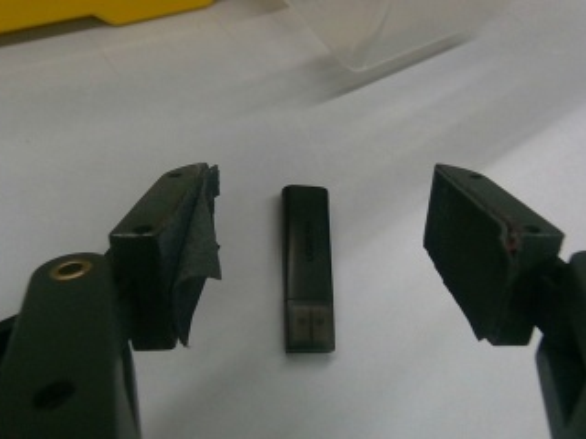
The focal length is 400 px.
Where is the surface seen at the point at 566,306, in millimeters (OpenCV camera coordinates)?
(49, 16, 69)

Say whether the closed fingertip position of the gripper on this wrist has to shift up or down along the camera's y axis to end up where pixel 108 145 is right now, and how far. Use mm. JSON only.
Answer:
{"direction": "up", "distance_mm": 25}

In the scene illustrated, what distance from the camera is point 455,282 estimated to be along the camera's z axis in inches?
3.77

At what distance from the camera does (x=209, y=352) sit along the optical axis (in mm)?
128

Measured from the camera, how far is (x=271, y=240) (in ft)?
0.496

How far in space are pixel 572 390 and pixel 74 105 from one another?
187mm

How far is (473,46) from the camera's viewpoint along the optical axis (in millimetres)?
235

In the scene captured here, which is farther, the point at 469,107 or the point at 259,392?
the point at 469,107

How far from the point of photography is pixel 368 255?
15.5 centimetres

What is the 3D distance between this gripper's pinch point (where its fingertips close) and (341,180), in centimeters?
6.5

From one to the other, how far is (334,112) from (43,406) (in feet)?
0.544

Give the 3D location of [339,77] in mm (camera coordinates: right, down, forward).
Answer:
(24, -72, 202)

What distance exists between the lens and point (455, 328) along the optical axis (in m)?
0.146

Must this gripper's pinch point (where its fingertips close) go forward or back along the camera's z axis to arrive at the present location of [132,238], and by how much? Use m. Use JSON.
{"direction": "back", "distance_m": 0.033}

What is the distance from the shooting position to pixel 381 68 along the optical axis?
21.1 centimetres

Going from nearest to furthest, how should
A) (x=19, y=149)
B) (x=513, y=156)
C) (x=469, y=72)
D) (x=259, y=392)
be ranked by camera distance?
(x=259, y=392) < (x=19, y=149) < (x=513, y=156) < (x=469, y=72)

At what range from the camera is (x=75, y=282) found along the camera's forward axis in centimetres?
7.0

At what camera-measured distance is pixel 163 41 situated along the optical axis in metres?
0.193

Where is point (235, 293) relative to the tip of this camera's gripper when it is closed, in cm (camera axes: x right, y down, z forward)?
(-2.7, 3.0, 3.1)

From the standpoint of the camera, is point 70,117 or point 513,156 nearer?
point 70,117

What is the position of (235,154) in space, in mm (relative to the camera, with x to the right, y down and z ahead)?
(-24, -27, 167)

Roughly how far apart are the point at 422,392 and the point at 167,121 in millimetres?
144

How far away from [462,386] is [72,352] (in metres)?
0.127

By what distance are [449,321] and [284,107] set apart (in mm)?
117

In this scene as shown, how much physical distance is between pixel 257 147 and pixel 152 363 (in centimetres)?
9.4

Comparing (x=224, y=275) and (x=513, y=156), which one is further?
(x=513, y=156)

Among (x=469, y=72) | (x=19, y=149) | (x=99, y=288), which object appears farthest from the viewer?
(x=469, y=72)
